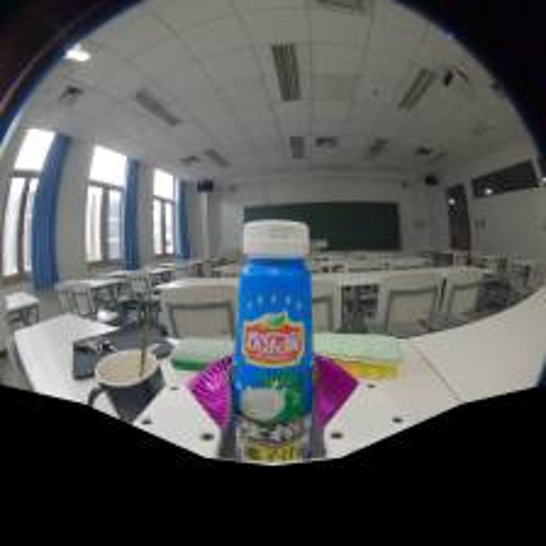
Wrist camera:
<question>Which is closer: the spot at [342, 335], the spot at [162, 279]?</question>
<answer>spot at [342, 335]</answer>
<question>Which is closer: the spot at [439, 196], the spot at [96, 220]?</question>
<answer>spot at [96, 220]</answer>
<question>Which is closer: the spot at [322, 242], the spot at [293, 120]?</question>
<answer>spot at [293, 120]</answer>
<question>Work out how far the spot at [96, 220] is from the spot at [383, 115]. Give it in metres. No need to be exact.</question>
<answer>5.3</answer>
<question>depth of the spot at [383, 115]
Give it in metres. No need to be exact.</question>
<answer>2.3</answer>
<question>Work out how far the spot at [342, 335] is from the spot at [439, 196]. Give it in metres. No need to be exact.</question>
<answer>7.4</answer>
